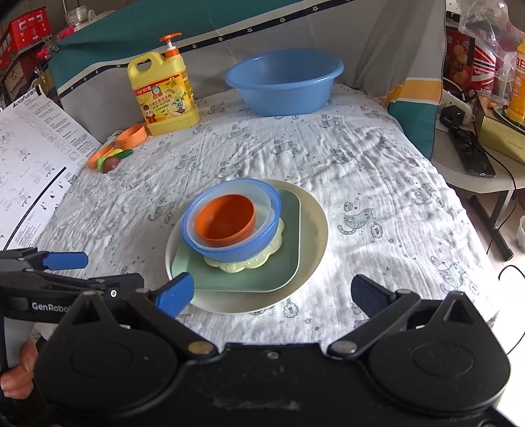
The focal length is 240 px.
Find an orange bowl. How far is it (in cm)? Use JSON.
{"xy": [223, 223], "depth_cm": 25.9}
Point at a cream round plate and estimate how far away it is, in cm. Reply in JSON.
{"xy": [315, 223], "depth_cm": 26.5}
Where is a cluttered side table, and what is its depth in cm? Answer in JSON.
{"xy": [458, 176], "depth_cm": 38.4}
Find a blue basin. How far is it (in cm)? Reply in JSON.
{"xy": [282, 85], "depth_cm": 40.6}
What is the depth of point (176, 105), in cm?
52.2
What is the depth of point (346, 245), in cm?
25.3
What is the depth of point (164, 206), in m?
0.356
